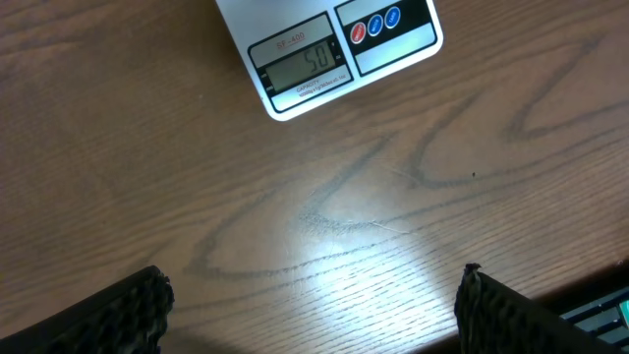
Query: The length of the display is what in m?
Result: 0.050 m
